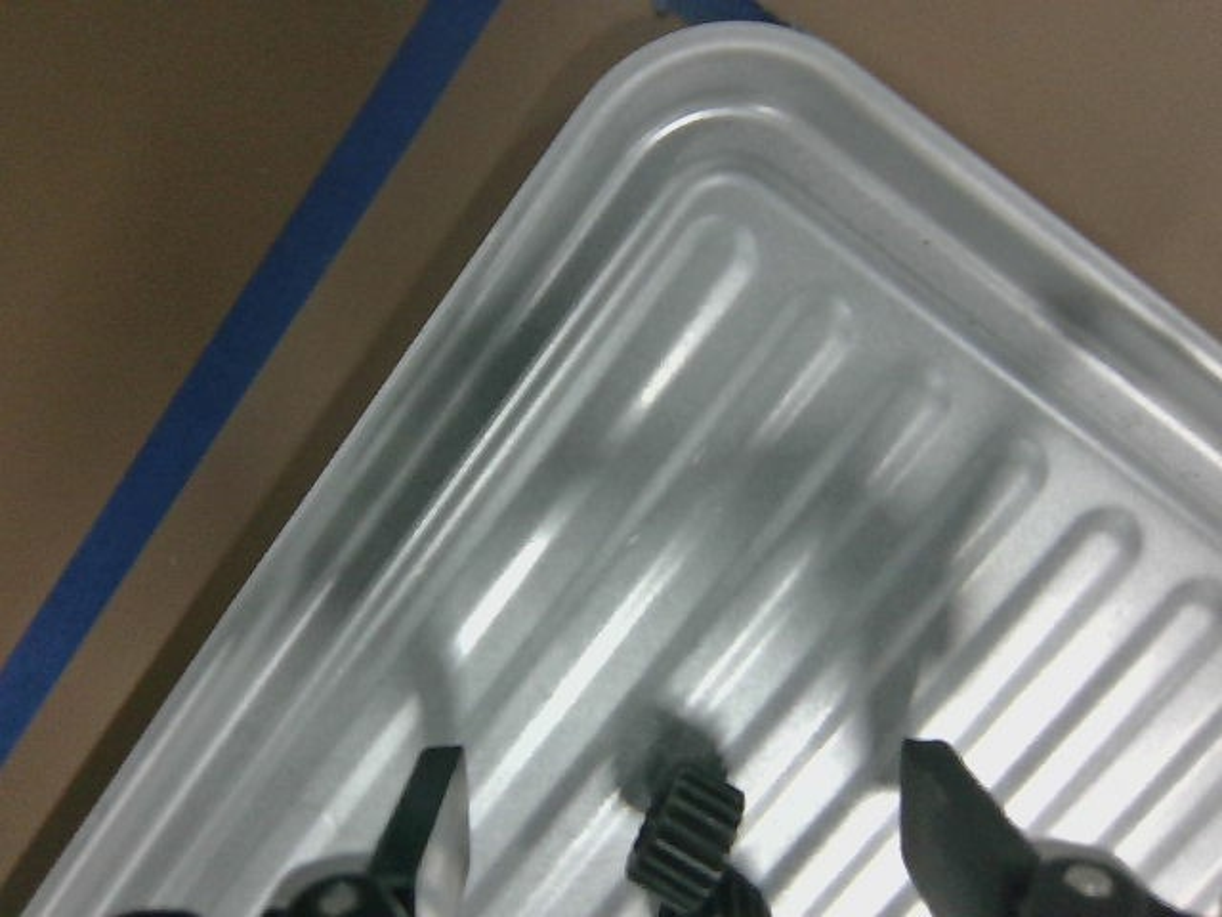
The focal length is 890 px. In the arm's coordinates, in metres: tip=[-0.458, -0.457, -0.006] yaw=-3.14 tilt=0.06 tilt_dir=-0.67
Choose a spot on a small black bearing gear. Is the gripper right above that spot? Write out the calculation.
Small black bearing gear: pixel (688, 841)
Spot straight below the gripper: (680, 778)
Error right in the image ~ 0.001 m
Error up in the image ~ -0.004 m
Image right, in the arm's axes = (cos(yaw), sin(yaw)) = (cos(-3.14), sin(-3.14)) = (-1.000, -0.002)
Image up, in the arm's axes = (-sin(yaw), cos(yaw)) = (0.002, -1.000)
Move = error right * image right + error up * image up = 0.001 * (-1.000, -0.002) + (-0.004) * (0.002, -1.000) = (-0.001, 0.004) m
Target = tip + move = (-0.458, -0.457) + (-0.001, 0.004) = (-0.459, -0.453) m
Length of the move = sqrt((-0.001)**2 + 0.004**2) = 0.004 m
Lined up (within 0.02 m)? 0.004 < 0.02, so yes
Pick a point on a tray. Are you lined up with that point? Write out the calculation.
Tray: pixel (571, 285)
Spot straight below the gripper: (680, 778)
Error right in the image ~ -0.017 m
Error up in the image ~ 0.087 m
Image right, in the arm's axes = (cos(yaw), sin(yaw)) = (cos(-3.14), sin(-3.14)) = (-1.000, -0.002)
Image up, in the arm's axes = (-sin(yaw), cos(yaw)) = (0.002, -1.000)
Move = error right * image right + error up * image up = -0.017 * (-1.000, -0.002) + 0.087 * (0.002, -1.000) = (0.017, -0.087) m
Target = tip + move = (-0.458, -0.457) + (0.017, -0.087) = (-0.441, -0.544) m
Length of the move = sqrt(0.017**2 + (-0.087)**2) = 0.089 m
Lined up (within 0.02 m)? 0.089 >= 0.02, so no
